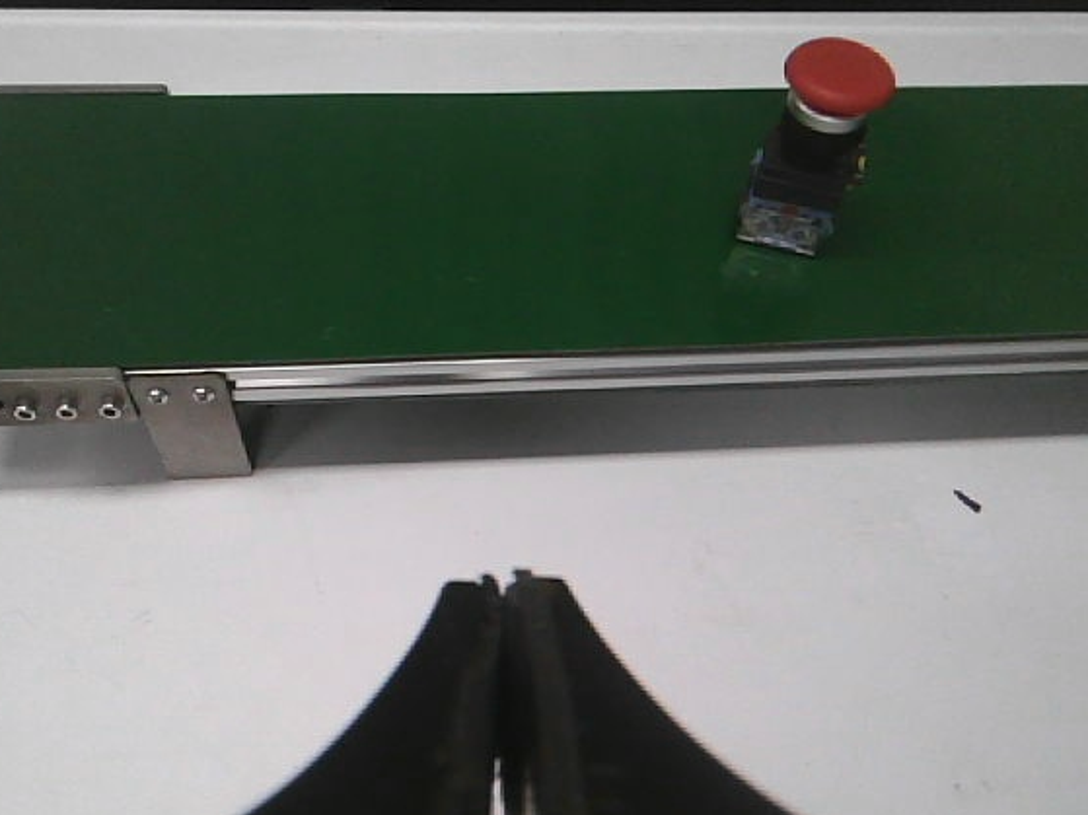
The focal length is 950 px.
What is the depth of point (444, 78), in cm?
54.5
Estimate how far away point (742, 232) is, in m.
0.384
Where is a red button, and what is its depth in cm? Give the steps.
Location: (839, 76)
Edges: (787, 76), (894, 76)
Size in pixels = 894 - 787 = 107 px
Actual size: about 3.7 cm
Distance from the camera = focal length * actual size / size in pixels = 950 * 3.7 / 107 = 32.9 cm
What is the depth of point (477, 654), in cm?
9.9
